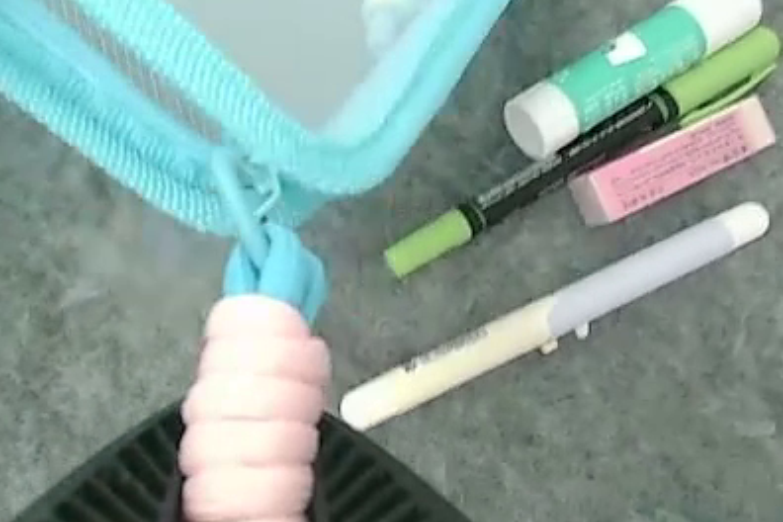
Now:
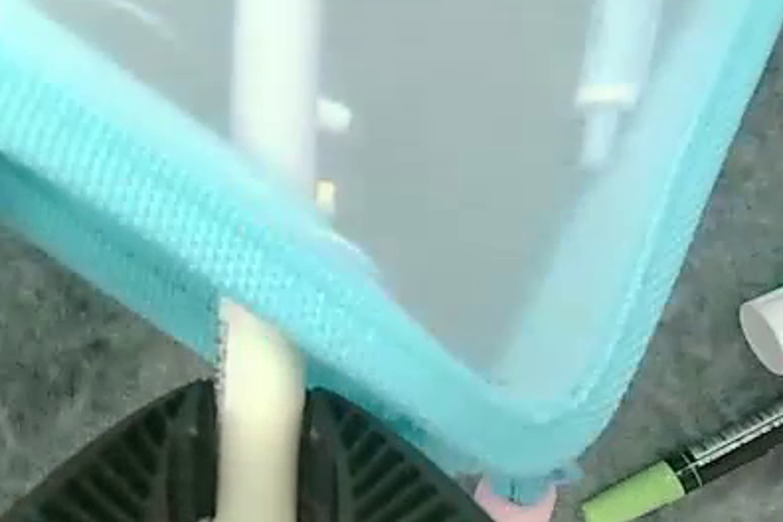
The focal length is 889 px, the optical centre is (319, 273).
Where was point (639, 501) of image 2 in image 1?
[433, 244]
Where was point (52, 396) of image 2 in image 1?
out of view
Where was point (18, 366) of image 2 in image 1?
out of view
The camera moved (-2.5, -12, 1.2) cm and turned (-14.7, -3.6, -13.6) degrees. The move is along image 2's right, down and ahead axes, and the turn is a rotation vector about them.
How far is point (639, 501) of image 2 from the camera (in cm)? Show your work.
In image 1: (433, 244)
Lens distortion: small
Without the rotation = (433, 244) rotated by (14.7, 3.6, 13.6) degrees = (527, 46)
Parallax in y = 46 - 501 = -455 px
Pixels from centre = 46 - 273 = -227 px
Depth = (focal length * move down - pixels from centre * move ahead) / parallax = (889 * (-12) - (-227) * 1.2) / (-455) = (-10668 - (-272.4)) / (-455) = -10395.6 / (-455) = 22.8 cm
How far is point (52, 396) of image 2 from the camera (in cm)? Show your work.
In image 1: out of view, so can't triangulate
Depth by eye ~ 23.0 cm
